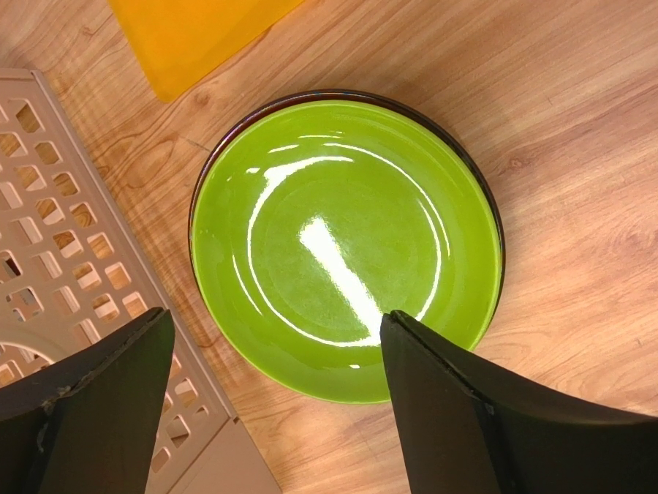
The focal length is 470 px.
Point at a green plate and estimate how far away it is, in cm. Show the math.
Position in the image: (344, 220)
Endpoints: (215, 320), (473, 165)
Size in pixels = √((473 − 215)² + (320 − 165)²) = 301 px
Actual size ≈ 15.0 cm
Distance from the camera = focal length × actual size ÷ size in pixels = 470 × 15.0 ÷ 301 = 23.4 cm
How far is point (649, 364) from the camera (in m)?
0.21
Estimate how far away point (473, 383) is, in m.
0.09
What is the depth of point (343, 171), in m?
0.22
